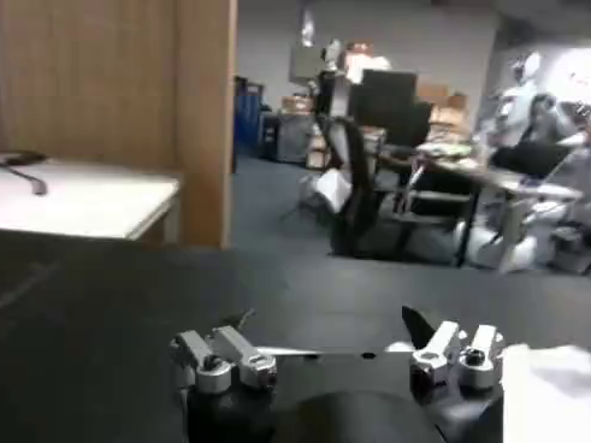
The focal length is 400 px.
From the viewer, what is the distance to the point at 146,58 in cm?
133.1

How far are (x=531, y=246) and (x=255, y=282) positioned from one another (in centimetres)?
306.3

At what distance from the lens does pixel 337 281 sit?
1.834 ft

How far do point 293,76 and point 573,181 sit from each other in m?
5.741

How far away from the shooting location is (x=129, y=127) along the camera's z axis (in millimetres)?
1383

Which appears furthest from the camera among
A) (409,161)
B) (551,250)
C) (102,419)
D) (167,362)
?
(551,250)

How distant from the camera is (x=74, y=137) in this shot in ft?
4.426

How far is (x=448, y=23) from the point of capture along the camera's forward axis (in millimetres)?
6346

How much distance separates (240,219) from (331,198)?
2.754ft

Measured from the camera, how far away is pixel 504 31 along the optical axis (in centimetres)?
614.9

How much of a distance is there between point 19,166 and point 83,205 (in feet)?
1.331

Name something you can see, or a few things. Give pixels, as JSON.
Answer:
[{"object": "shirt", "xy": [550, 385]}]

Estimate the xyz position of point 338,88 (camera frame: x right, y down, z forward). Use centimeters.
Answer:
(36.7, -111.6, 332.1)

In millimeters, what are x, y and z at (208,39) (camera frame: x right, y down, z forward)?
(-224, -475, 1042)

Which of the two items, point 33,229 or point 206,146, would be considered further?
point 206,146

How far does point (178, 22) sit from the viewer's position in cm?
128.7

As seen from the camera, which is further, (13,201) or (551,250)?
(551,250)

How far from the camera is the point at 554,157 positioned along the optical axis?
1819 mm
